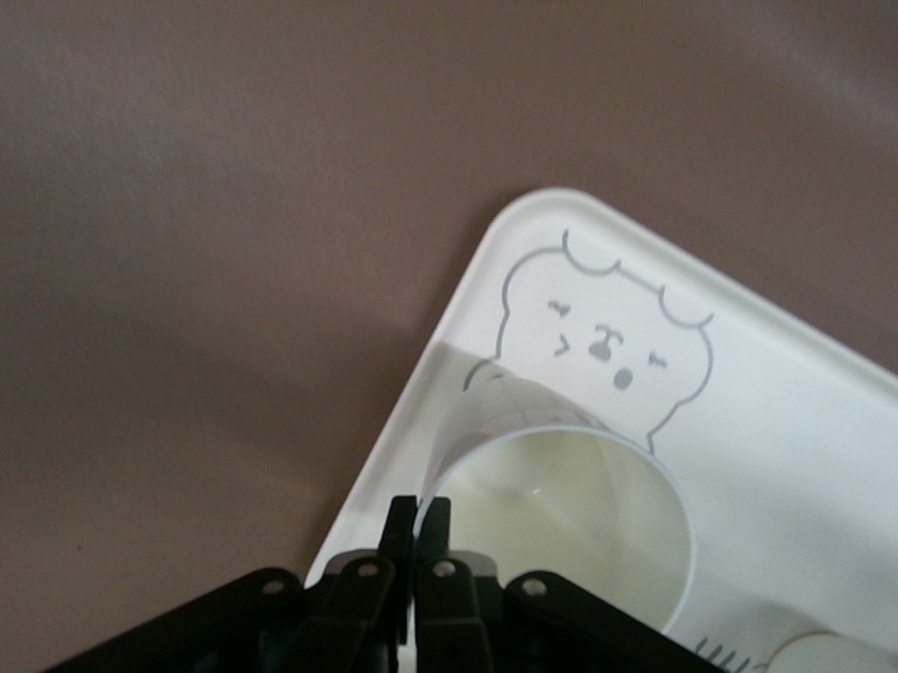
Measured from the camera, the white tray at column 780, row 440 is ten inches away.
